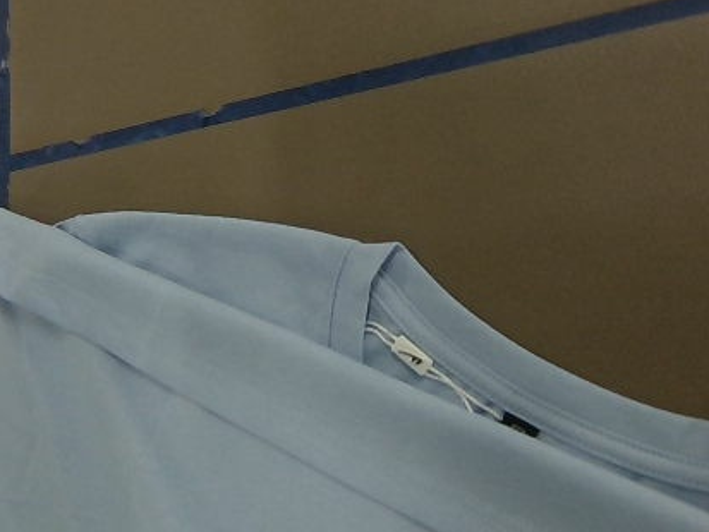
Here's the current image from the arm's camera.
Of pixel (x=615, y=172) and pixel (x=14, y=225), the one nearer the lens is pixel (x=615, y=172).
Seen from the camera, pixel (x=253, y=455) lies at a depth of 13.8 inches.
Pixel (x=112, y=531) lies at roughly 14.5 inches from the camera.
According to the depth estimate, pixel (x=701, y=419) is 12.0 inches from the camera.
